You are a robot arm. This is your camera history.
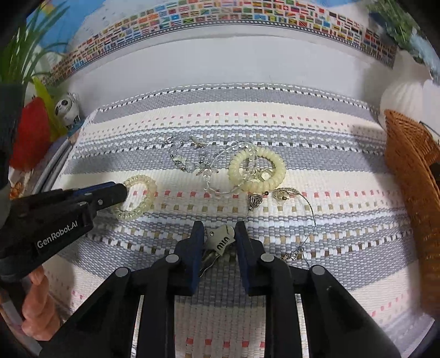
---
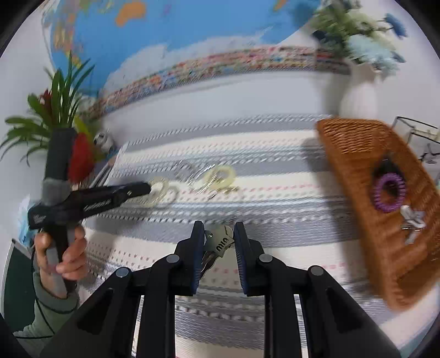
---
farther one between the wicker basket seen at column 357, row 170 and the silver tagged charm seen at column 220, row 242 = wicker basket
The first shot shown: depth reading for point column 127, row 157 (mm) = 193
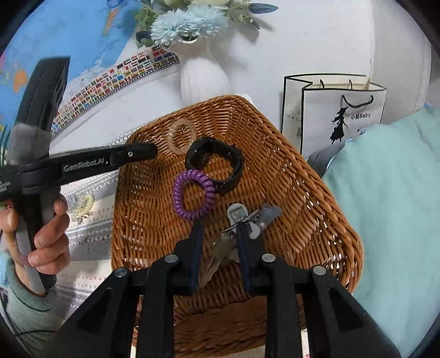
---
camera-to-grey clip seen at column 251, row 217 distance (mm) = 151
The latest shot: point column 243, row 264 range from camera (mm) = 78
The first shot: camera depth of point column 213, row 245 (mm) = 119
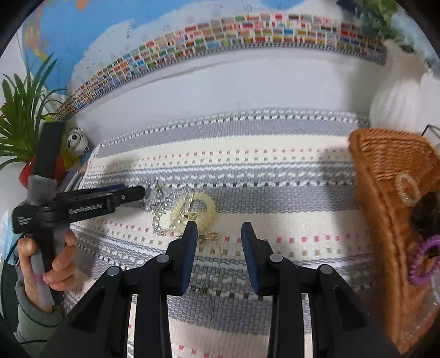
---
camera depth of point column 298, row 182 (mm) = 183
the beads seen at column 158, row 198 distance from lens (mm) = 220
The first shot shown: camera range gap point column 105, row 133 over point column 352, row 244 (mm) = 126
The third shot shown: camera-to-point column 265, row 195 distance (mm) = 183
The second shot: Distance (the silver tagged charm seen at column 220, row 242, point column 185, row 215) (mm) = 140
